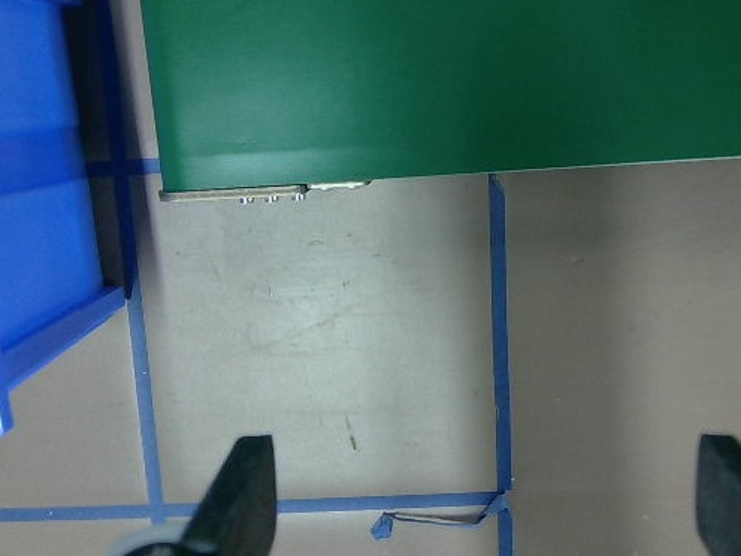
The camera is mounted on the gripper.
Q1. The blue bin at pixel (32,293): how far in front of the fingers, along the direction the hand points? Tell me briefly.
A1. About 8.1 inches along the axis.

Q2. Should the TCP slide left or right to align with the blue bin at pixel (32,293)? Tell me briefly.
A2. Left!

